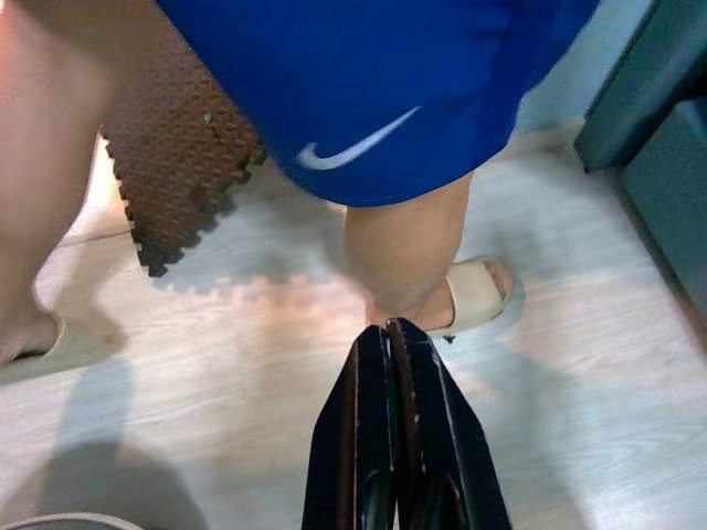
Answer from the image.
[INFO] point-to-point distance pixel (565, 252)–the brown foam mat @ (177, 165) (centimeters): 67.9
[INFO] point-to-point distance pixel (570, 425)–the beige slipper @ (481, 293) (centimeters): 23.9
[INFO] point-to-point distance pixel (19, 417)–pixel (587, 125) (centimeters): 106.7
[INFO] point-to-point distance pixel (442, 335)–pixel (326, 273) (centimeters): 21.7
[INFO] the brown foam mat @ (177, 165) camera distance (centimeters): 76.0
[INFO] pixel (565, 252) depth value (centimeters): 77.3
